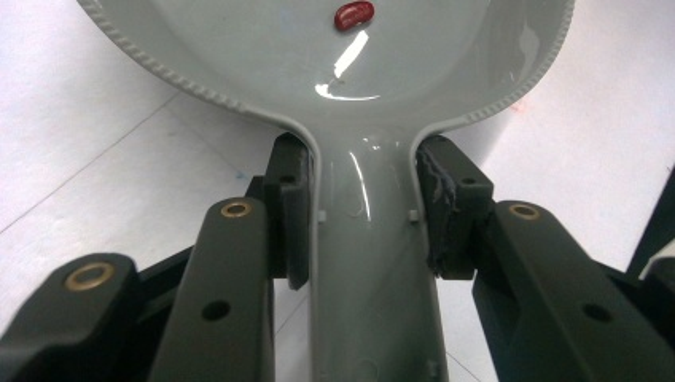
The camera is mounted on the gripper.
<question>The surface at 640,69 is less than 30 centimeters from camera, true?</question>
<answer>Yes</answer>
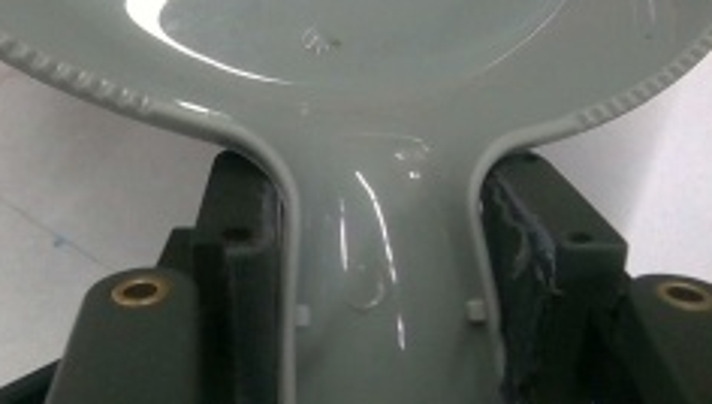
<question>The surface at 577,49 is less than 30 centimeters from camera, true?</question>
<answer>Yes</answer>
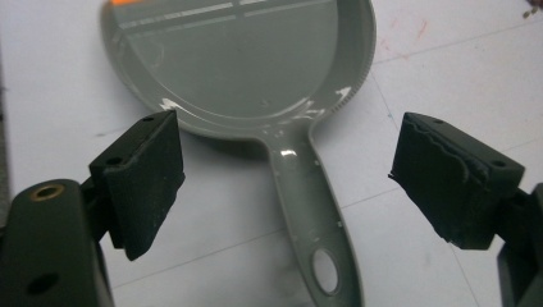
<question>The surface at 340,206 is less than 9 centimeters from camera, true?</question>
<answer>No</answer>
